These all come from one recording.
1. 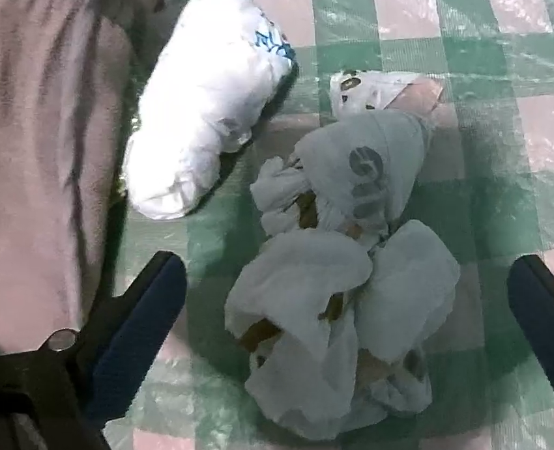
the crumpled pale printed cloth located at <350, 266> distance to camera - 12cm
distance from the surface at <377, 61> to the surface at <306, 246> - 10cm
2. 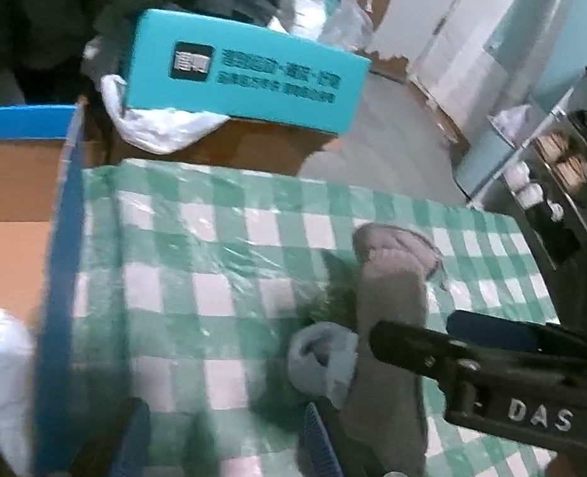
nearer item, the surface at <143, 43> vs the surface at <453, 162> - The surface at <143, 43>
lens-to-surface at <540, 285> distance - 50cm
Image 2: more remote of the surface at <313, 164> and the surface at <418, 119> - The surface at <418, 119>
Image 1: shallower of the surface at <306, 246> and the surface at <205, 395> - The surface at <306, 246>
